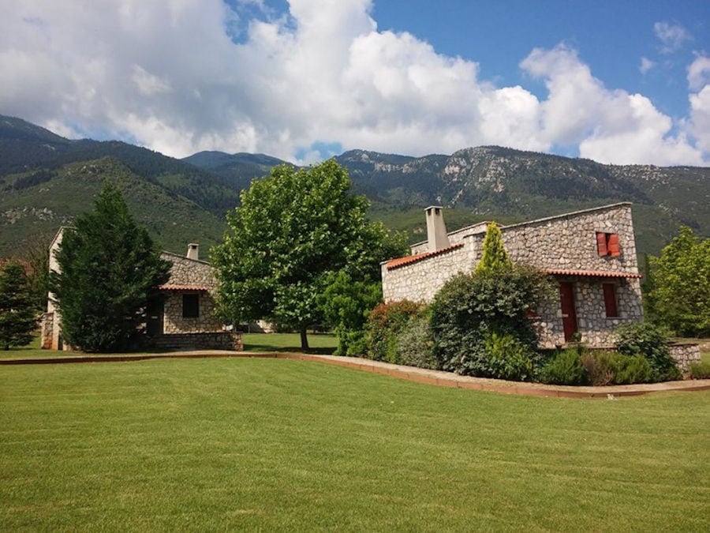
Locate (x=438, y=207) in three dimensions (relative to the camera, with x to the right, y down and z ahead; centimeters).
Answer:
(362, -257, 2130)

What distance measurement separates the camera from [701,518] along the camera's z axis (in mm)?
4055

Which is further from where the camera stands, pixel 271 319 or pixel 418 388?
pixel 271 319

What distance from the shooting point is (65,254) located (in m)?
21.6

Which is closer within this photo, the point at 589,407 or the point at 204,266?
the point at 589,407

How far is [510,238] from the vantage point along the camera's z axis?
54.3 feet

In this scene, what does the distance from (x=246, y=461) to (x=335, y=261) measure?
17.2 metres

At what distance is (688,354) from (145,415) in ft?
48.0

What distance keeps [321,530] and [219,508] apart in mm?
880

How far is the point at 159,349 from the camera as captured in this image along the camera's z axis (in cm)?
2292

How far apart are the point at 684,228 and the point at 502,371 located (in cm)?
3900

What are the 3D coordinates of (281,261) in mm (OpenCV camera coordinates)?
(-3258, -209, 21625)

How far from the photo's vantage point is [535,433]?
722 centimetres

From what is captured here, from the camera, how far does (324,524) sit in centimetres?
365

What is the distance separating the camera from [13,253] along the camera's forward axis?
5684 centimetres

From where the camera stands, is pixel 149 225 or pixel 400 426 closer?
pixel 400 426

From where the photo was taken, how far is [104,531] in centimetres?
342

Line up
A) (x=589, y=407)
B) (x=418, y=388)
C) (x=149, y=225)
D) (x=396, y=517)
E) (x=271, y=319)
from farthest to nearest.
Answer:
(x=149, y=225) > (x=271, y=319) > (x=418, y=388) > (x=589, y=407) > (x=396, y=517)

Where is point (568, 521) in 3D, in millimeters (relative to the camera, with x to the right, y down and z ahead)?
(1706, 2037, 3914)

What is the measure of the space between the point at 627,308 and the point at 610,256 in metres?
2.05

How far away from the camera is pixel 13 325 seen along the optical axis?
80.4ft

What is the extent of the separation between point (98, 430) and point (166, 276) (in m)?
17.7

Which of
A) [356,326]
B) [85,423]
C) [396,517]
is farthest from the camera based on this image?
[356,326]
